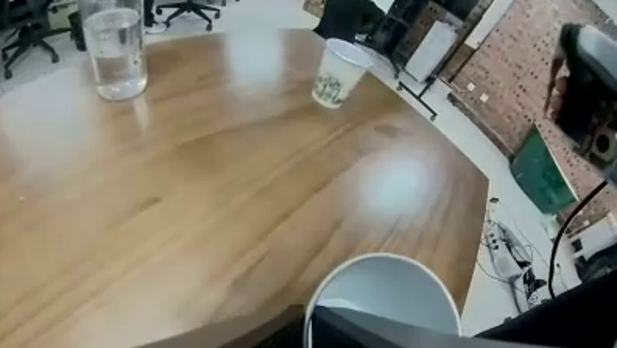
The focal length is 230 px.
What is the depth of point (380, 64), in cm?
275.3
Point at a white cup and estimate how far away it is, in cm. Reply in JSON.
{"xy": [345, 64], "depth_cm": 29.8}
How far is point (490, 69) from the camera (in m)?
2.53
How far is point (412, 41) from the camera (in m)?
2.94
